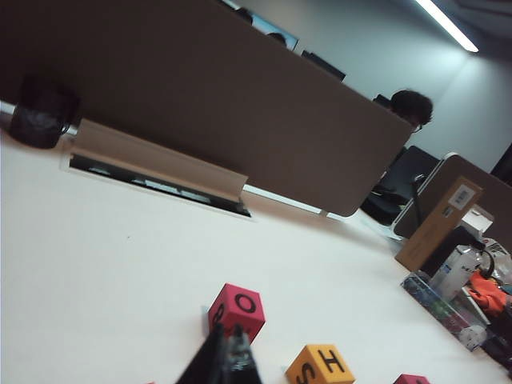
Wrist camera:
vertical aim offset for the block at (318, 364), gripper frame: down by 0.299 m
lateral gap from the fingertips to the block at (318, 364): right by 0.072 m
the block at (318, 364) approach depth from the gripper tips: 0.209 m
